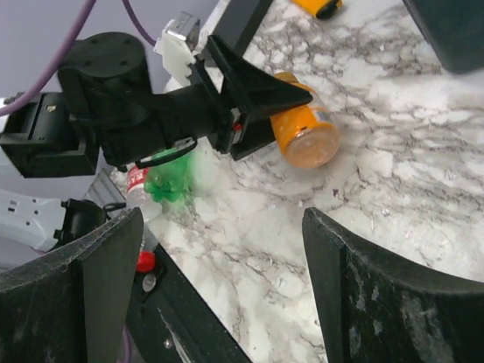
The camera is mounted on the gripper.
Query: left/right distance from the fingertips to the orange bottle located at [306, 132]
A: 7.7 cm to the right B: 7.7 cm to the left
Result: A
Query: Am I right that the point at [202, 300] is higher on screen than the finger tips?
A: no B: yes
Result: A
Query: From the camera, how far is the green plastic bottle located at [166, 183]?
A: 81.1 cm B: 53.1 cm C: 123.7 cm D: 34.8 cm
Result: B
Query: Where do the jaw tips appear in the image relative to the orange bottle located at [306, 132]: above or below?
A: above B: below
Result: B
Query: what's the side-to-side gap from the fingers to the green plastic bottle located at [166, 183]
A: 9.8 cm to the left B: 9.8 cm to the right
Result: A
